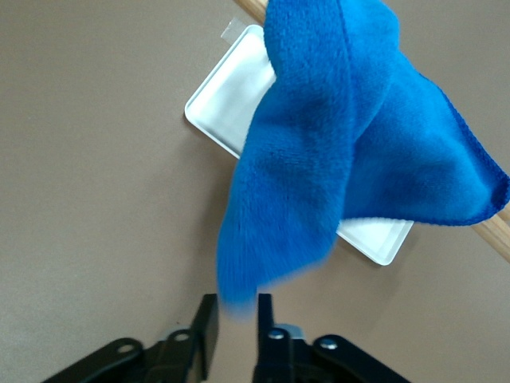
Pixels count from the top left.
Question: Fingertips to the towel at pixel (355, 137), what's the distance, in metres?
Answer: 0.107

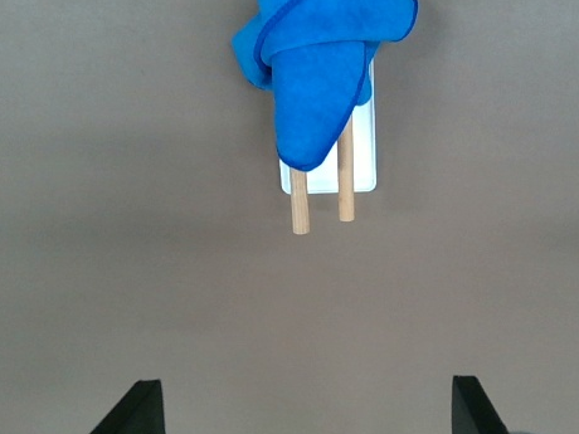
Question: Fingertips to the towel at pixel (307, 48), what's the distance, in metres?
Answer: 0.280

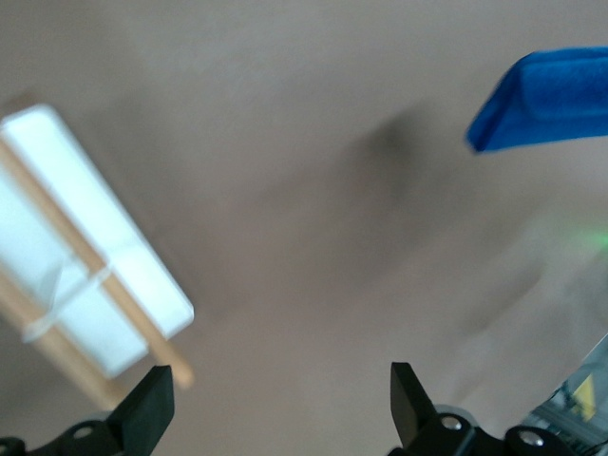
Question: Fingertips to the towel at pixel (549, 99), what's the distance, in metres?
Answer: 0.368

